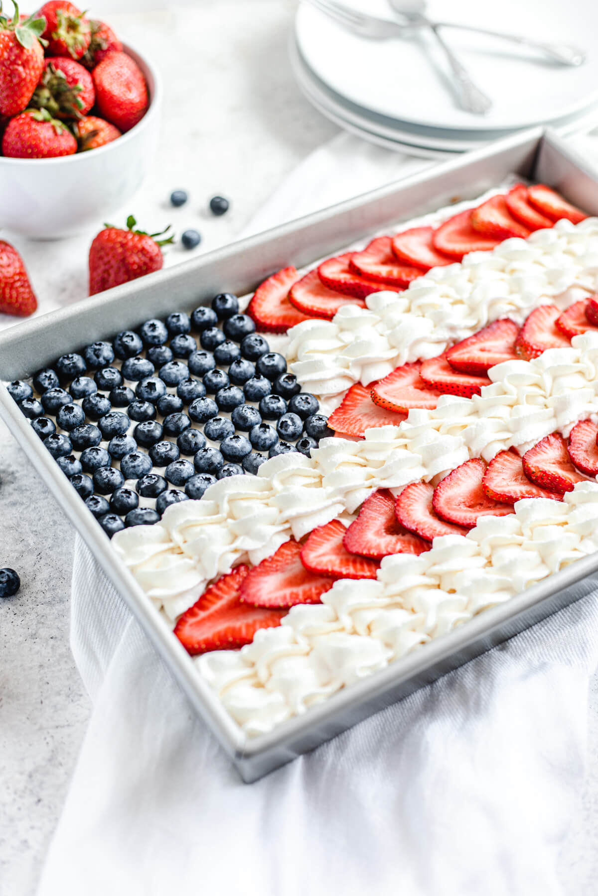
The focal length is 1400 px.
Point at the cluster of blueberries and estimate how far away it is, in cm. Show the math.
Pixel: (178, 408)
Edge pixels: (40, 435), (299, 385)
Apparent span = √((299 − 40)² + (435 − 385)²) = 264 px
Actual span ≈ 11.6 cm
Distance = focal length × actual span ÷ apparent span = 1400 × 11.6 ÷ 264 = 61.5 cm
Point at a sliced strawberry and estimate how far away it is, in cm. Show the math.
Pixel: (223, 617)
Edge pixels: (178, 638), (282, 610)
Apparent span = √((282 − 178)² + (638 − 610)²) = 108 px
Actual span ≈ 4.2 cm
Distance = focal length × actual span ÷ apparent span = 1400 × 4.2 ÷ 108 = 54.4 cm
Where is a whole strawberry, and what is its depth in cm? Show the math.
Pixel: (124, 255)
Edge pixels: (89, 273), (168, 228)
Apparent span = √((168 − 89)² + (273 − 228)²) = 91 px
Actual span ≈ 4.3 cm
Distance = focal length × actual span ÷ apparent span = 1400 × 4.3 ÷ 91 = 66.2 cm
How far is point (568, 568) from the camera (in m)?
0.540
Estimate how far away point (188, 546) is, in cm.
56.1
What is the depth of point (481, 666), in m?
0.563
